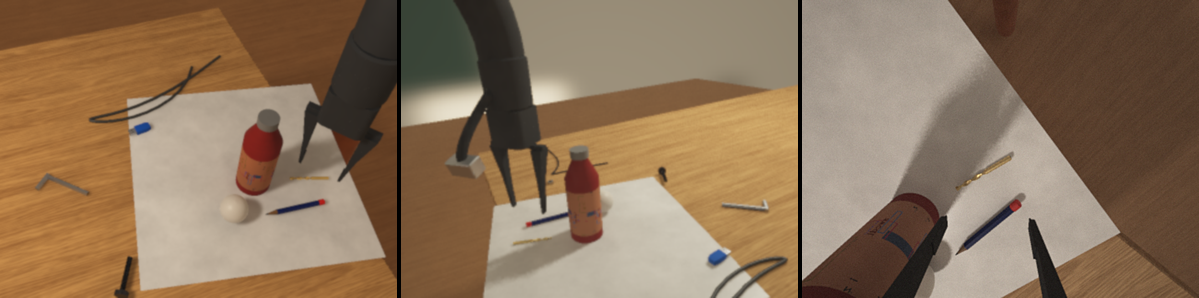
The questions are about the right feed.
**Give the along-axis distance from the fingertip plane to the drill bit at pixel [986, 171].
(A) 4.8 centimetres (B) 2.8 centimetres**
(A) 4.8 centimetres

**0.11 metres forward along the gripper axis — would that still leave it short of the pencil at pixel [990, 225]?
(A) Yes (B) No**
(B) No

